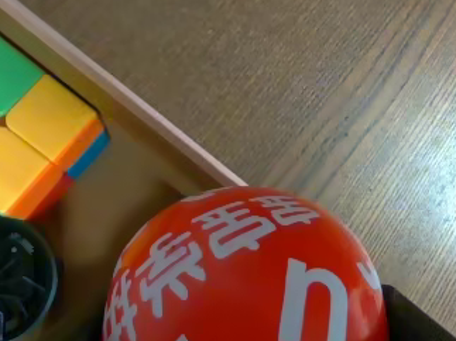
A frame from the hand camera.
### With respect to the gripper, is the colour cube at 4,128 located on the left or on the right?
Left

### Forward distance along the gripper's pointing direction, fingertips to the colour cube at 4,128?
8.1 cm

